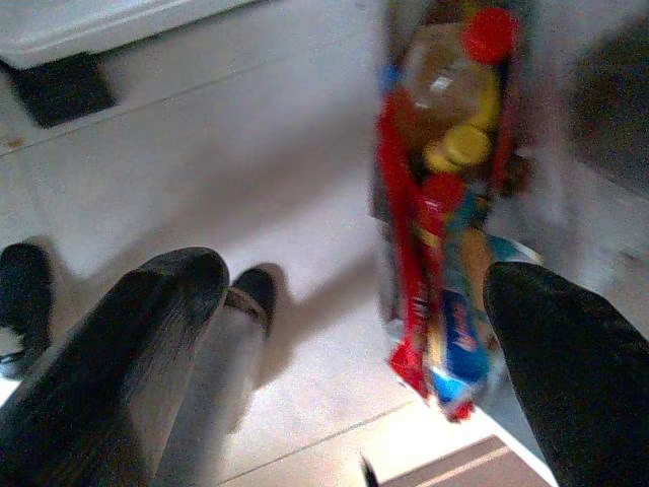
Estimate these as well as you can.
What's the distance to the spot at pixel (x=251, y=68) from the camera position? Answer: around 0.599m
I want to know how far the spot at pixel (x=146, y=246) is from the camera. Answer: around 0.592m
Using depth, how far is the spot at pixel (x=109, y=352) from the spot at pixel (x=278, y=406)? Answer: around 0.610m
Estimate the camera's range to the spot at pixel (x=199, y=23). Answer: around 0.586m
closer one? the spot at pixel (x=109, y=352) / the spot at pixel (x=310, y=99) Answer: the spot at pixel (x=109, y=352)
